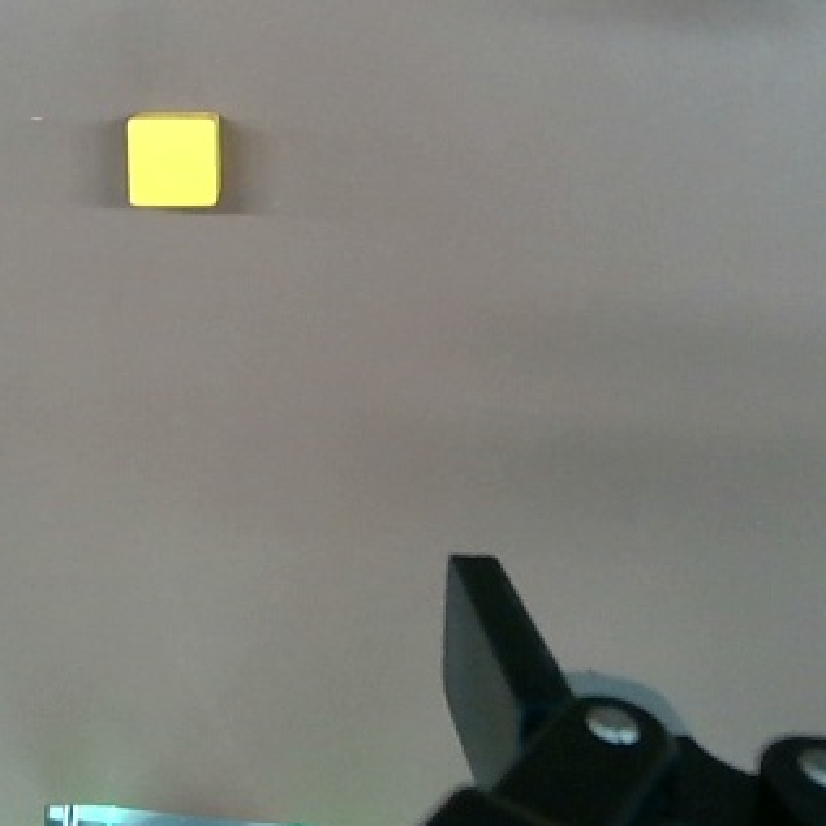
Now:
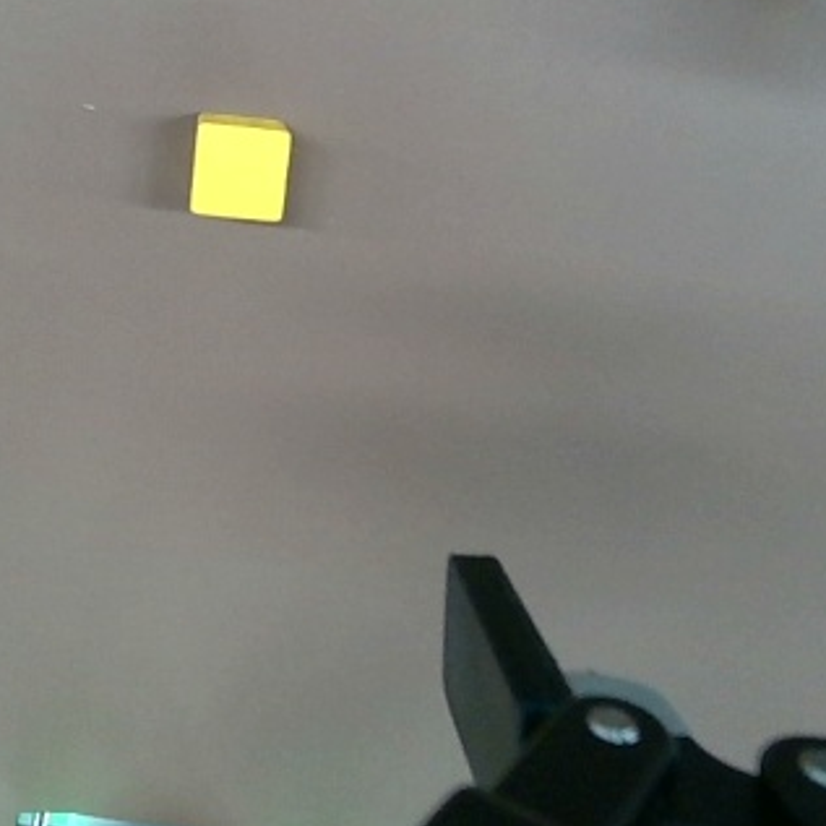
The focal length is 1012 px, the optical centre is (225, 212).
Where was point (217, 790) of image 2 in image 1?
[236, 776]
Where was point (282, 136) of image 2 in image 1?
[210, 125]
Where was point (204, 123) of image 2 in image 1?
[134, 120]
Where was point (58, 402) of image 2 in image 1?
[39, 401]
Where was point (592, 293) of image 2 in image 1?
[543, 250]
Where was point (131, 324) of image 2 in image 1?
[99, 321]
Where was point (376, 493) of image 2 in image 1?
[354, 467]
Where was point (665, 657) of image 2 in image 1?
[671, 615]
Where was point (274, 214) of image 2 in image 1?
[210, 200]
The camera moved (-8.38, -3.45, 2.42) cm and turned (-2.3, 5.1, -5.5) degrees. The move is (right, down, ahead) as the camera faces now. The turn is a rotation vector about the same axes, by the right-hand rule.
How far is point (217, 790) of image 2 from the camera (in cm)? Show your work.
In image 1: (236, 776)
Lens distortion: small
Corrected for the turn = (236, 776) rotated by (2.3, -5.1, 5.5) degrees = (95, 721)
Parallax in x = 95 - 217 = -122 px
Pixels from centre = 95 - 225 = -130 px
Depth = (focal length · move right - pixels from centre · move ahead) / parallax = (1012 · (-8.38) - (-130) · 2.42) / (-122) = (-8480.56 - (-314.6)) / (-122) = -8165.96 / (-122) = 66.9 cm
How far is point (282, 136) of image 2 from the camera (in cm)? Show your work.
In image 1: (210, 125)
Lens distortion: small
Corrected for the turn = (210, 125) rotated by (2.3, -5.1, 5.5) degrees = (130, 78)
Parallax in x = 130 - 282 = -152 px
Pixels from centre = 130 - 225 = -95 px
Depth = (focal length · move right - pixels from centre · move ahead) / parallax = (1012 · (-8.38) - (-95) · 2.42) / (-152) = (-8480.56 - (-229.9)) / (-152) = -8250.66 / (-152) = 54.3 cm
